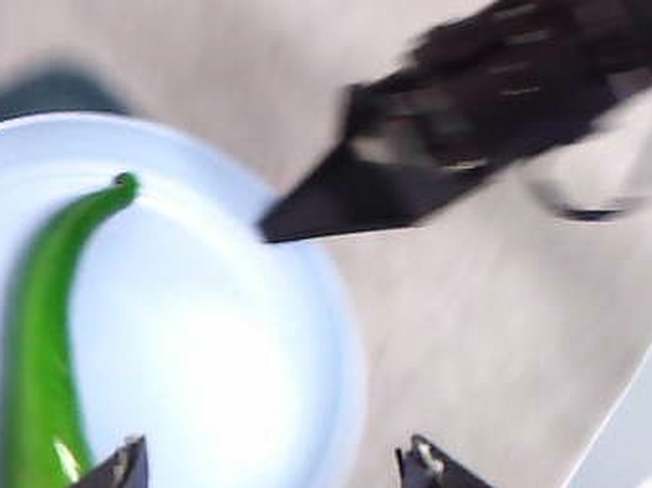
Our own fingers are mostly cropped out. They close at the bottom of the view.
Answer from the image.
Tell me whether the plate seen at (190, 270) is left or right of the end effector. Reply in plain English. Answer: That's left.
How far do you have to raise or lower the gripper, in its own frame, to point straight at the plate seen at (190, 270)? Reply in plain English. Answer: It's 3.0 inches down.
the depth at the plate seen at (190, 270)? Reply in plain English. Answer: Roughly 17.8 inches from the viewpoint.
